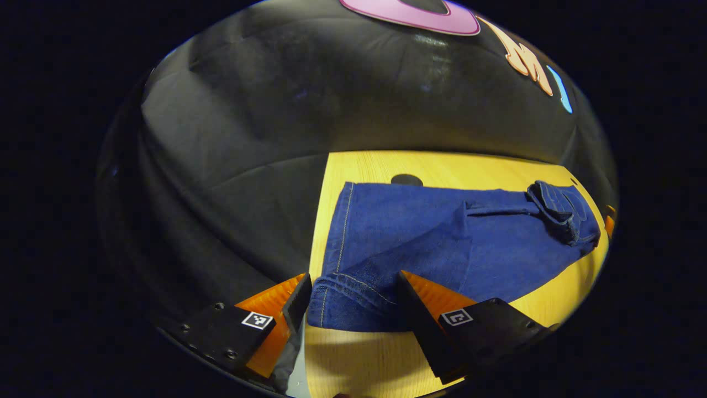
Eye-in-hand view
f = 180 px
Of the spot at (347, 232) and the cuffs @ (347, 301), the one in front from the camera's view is the cuffs @ (347, 301).
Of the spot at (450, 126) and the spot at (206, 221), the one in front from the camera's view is the spot at (450, 126).
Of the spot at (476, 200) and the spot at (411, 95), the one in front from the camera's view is the spot at (476, 200).
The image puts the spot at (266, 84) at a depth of 226 mm.
